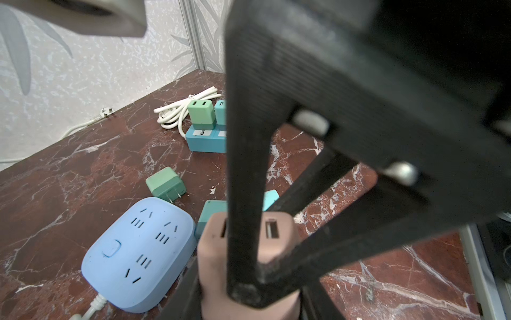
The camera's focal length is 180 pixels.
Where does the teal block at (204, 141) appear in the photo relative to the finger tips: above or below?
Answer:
above
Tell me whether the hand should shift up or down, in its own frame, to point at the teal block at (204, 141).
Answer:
down
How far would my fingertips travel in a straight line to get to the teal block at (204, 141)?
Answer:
26.5cm
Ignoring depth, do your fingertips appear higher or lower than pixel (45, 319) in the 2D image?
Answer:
higher
